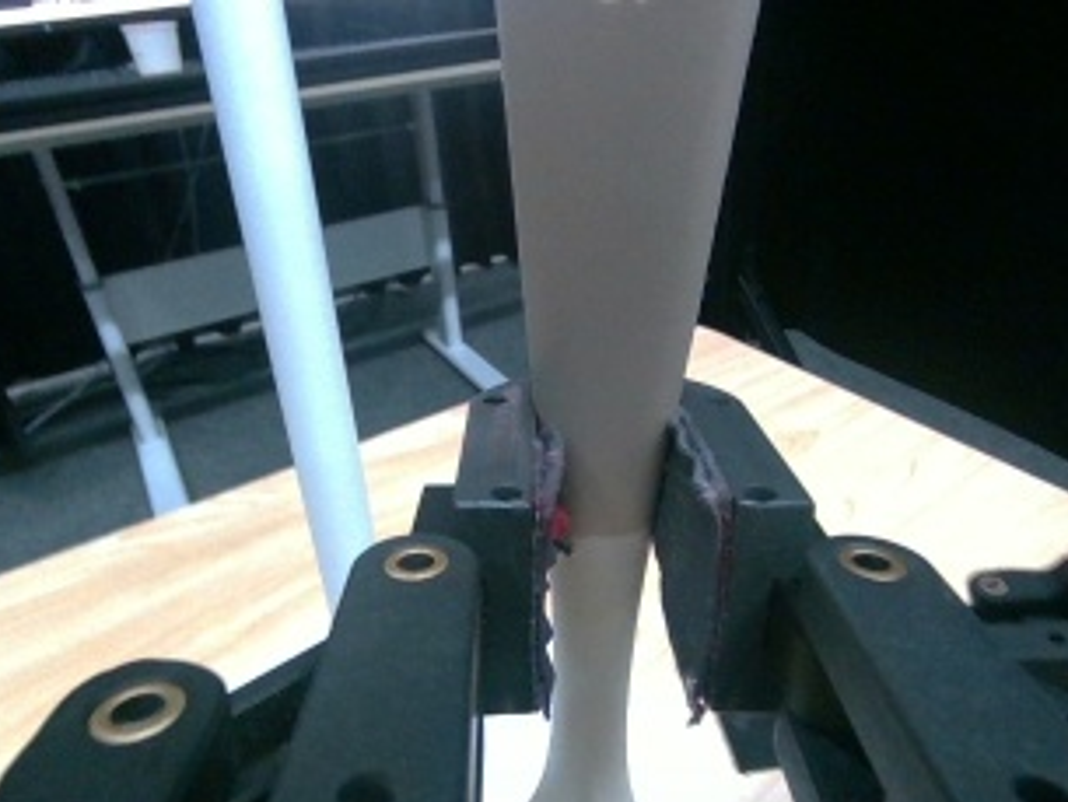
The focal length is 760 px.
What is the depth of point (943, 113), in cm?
123.3
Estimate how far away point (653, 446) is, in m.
0.091
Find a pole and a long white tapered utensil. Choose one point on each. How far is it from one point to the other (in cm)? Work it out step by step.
Pole: at (285, 264), depth ≈ 19.1 cm
Long white tapered utensil: at (621, 264), depth ≈ 7.5 cm
Offset across the image ≈ 7.4 cm
Depth offset = 19.1 − 7.5 = 11.6 cm
Distance = √(offset across the image² + depth offset²) = √(7.4² + 11.6²) = 13.8 cm
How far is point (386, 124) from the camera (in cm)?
184.6
